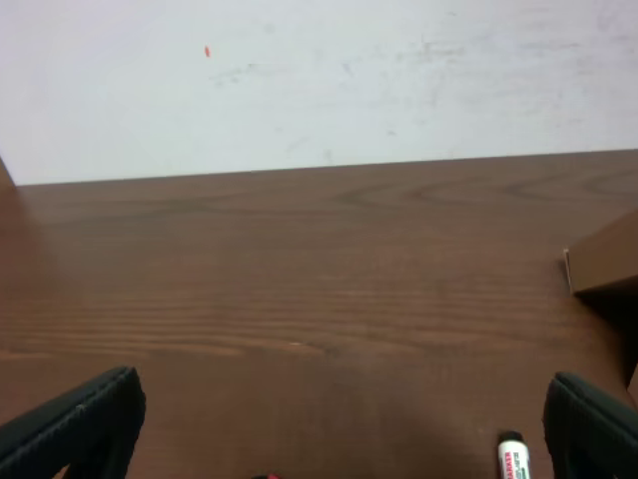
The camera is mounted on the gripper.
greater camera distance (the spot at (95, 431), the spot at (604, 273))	the spot at (604, 273)
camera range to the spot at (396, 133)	58 centimetres
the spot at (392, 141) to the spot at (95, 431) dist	55 centimetres
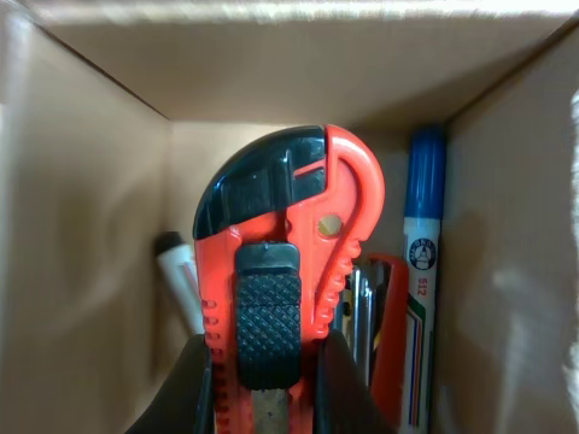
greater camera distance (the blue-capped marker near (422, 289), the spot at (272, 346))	the blue-capped marker near (422, 289)
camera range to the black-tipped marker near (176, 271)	18 centimetres
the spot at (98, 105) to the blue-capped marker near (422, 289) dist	15 centimetres
